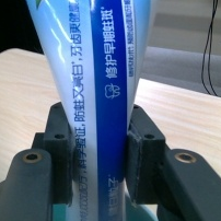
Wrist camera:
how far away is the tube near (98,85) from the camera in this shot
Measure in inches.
3.2 in

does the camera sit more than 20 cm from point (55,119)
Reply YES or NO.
NO

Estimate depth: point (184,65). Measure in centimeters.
152.9 cm

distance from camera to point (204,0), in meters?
1.213 m

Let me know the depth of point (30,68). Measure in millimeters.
473 mm

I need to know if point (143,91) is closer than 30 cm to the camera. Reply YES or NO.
NO

